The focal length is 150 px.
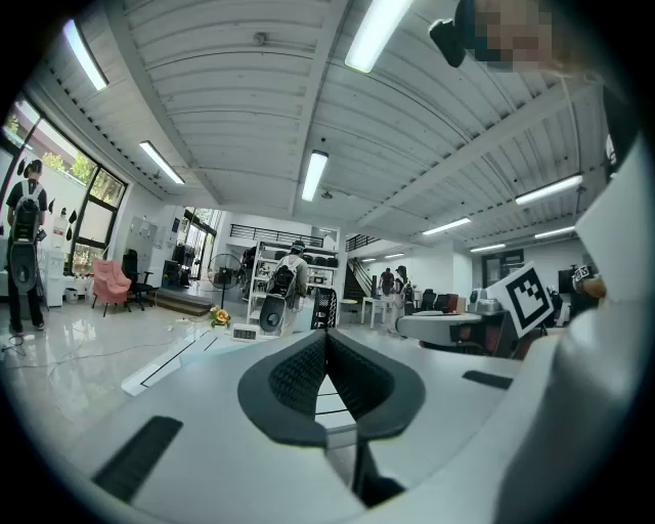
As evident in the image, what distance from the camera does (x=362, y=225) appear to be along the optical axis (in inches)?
162.33

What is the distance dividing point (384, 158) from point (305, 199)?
1.462m

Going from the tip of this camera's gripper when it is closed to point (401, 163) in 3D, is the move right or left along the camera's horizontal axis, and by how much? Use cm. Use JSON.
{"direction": "right", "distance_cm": 112.6}

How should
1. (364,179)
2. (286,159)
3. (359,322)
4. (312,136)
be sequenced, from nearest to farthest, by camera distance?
(312,136), (286,159), (364,179), (359,322)

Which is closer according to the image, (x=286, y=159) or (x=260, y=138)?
(x=260, y=138)

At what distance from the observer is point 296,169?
2.133 metres

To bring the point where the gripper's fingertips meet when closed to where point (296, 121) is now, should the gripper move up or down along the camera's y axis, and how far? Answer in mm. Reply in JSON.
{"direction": "up", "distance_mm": 1650}

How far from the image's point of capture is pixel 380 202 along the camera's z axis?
313.5 centimetres

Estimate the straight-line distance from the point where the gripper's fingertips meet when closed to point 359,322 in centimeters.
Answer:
440.4

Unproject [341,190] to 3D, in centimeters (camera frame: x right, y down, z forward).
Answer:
(32.1, -128.2, 289.2)

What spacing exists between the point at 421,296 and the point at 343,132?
5255mm

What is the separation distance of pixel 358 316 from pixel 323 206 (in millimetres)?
3166

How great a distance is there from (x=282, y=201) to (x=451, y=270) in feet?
17.121

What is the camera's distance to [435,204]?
9.012 feet

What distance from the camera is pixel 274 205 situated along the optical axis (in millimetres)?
3768

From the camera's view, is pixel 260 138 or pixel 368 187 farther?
pixel 368 187

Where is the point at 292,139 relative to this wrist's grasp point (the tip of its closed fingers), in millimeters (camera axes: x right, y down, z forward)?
(-446, -1609, 1643)

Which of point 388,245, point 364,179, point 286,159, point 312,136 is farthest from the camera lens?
point 388,245

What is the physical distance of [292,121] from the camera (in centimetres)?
146.5

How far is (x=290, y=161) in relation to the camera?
2177 millimetres

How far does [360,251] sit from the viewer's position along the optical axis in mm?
5958

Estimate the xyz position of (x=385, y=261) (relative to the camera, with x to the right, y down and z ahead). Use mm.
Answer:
(2440, 229, 5991)

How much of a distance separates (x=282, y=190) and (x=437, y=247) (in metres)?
5.006

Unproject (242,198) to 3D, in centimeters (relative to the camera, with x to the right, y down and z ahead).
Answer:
(-206.5, -144.2, 344.1)

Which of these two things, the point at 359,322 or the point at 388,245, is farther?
the point at 388,245

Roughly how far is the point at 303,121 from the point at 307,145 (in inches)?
21.69

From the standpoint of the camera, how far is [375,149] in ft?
5.915
